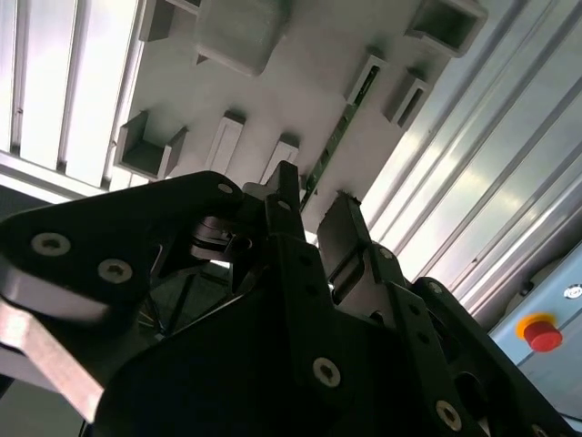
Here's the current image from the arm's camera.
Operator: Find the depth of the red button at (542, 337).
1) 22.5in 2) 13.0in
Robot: 2
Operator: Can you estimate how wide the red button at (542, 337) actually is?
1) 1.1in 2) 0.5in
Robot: 1
